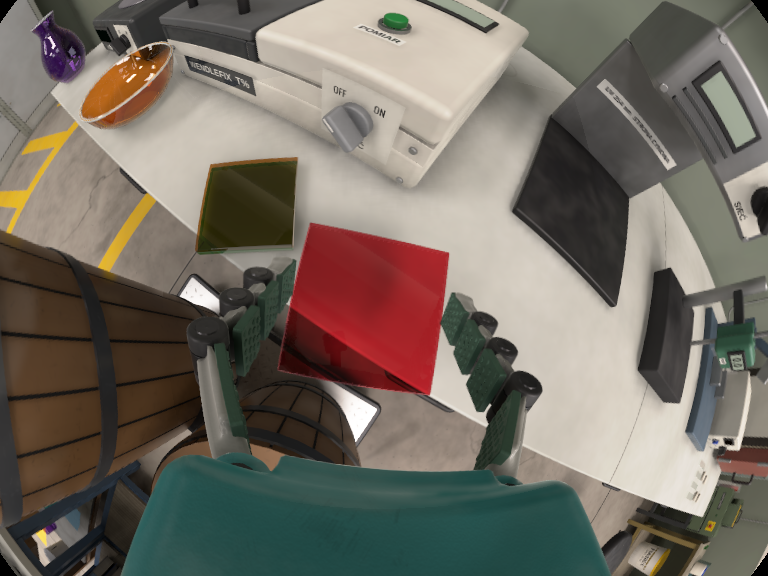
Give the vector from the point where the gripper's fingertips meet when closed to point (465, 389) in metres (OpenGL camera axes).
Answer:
(0.081, -0.084, -0.088)

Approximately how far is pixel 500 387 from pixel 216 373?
10.4 cm

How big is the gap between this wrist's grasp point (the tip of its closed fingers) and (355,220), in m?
0.121

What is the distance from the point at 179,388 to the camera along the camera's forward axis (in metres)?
0.398

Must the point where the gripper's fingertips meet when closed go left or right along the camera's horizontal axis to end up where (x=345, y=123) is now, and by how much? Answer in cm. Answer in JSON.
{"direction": "left", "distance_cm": 2.3}

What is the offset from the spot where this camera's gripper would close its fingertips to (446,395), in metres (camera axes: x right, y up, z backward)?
(0.062, -0.088, -0.084)

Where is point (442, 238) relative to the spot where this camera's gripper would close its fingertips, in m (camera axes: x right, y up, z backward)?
(0.062, 0.055, -0.111)

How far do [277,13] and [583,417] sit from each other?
0.543 m

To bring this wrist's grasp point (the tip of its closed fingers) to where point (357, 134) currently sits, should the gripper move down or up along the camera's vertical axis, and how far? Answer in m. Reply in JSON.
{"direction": "up", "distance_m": 0.131}

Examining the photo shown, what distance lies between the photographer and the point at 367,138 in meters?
0.220

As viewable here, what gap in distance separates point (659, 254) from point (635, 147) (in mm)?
232

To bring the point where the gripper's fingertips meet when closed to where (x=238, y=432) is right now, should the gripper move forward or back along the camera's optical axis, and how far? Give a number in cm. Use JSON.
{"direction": "back", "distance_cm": 9.4}

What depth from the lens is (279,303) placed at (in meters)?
0.134

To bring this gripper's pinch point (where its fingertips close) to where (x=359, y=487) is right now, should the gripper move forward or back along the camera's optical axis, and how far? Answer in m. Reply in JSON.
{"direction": "back", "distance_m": 0.110}

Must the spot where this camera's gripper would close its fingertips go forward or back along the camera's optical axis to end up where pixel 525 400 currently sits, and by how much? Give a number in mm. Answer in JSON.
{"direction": "back", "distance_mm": 64}

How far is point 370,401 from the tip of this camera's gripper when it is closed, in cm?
82.6

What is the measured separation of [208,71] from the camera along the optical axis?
217mm

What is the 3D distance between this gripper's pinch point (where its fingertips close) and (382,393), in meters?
0.989

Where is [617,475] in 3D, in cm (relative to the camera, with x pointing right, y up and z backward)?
(35.7, -28.7, -25.4)

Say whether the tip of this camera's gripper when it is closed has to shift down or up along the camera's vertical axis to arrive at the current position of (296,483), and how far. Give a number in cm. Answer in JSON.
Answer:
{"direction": "down", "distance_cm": 2.3}
